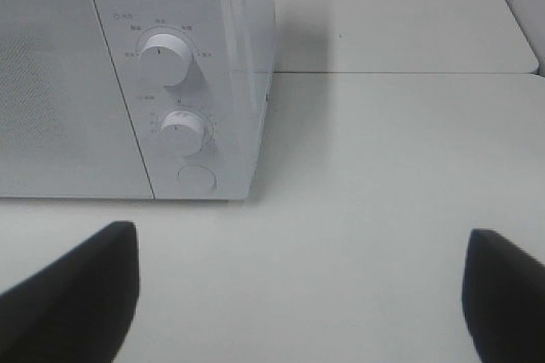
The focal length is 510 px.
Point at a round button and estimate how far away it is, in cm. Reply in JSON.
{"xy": [166, 56], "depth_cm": 37.9}
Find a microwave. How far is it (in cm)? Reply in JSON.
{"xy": [126, 9], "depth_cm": 37.3}
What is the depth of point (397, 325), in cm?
40.1
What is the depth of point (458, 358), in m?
0.379
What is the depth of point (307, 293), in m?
0.427
